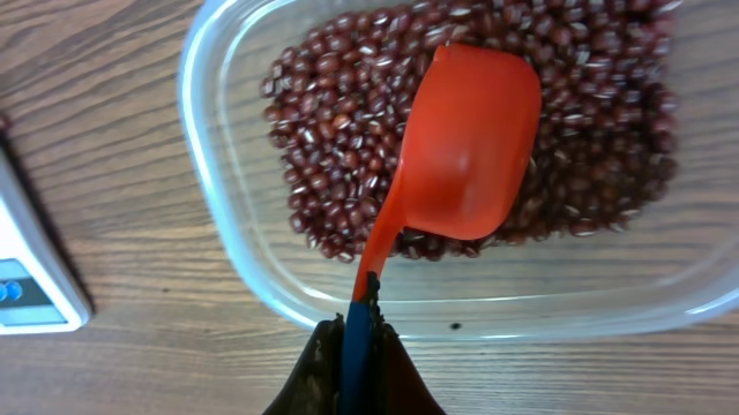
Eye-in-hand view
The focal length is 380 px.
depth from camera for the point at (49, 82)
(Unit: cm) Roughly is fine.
20 centimeters.

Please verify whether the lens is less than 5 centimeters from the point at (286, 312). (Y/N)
N.

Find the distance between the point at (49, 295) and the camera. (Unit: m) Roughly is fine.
0.24 meters.

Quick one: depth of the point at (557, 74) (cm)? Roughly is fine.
13 centimeters.

